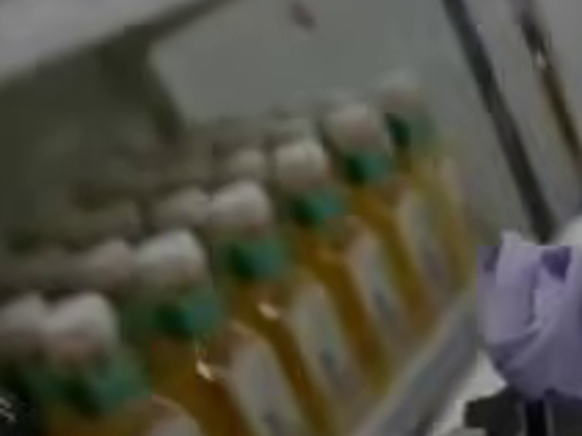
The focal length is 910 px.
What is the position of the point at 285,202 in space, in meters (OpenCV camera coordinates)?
(-0.001, -0.012, 0.686)

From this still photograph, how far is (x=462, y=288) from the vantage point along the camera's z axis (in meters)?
0.772

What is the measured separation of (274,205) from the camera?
2.254 feet

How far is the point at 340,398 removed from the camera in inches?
24.76

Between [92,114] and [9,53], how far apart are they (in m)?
0.441

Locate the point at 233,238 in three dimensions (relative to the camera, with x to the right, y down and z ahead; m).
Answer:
(-0.035, 0.013, 0.627)

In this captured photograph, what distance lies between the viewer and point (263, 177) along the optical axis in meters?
0.703

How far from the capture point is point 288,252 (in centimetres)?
65.6

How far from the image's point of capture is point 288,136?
0.760 m

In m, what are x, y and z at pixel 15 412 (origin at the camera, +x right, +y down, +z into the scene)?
(-0.130, 0.094, 0.481)

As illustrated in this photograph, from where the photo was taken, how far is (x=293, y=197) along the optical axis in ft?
2.245

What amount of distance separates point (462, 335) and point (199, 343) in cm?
26.8

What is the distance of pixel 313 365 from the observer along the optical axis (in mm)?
613

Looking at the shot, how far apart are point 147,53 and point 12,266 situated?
42.8 centimetres

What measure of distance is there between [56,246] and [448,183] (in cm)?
31.7

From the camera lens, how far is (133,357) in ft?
1.878

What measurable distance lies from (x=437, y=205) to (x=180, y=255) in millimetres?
267
